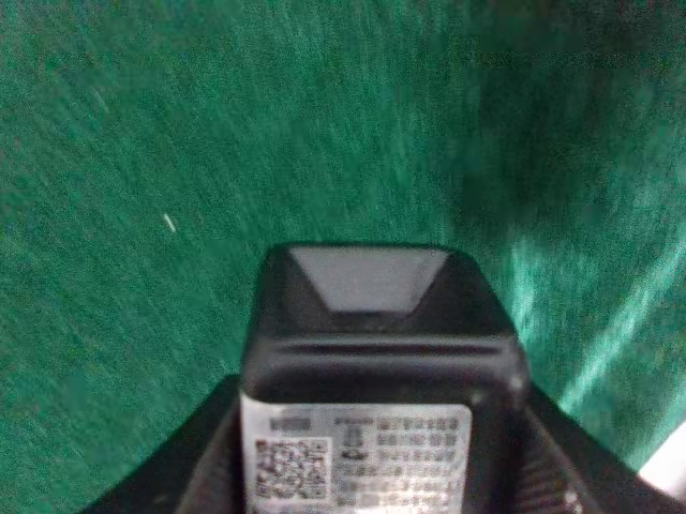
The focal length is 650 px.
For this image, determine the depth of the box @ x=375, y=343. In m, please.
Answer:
0.090 m.
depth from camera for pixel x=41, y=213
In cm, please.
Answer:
23.9 cm.
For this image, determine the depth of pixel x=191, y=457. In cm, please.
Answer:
8.5 cm.
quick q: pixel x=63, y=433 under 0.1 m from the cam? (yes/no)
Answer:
No.
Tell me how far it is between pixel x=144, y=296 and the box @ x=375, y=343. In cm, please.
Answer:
18.0 cm.
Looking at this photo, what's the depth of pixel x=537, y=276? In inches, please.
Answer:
9.7 in.
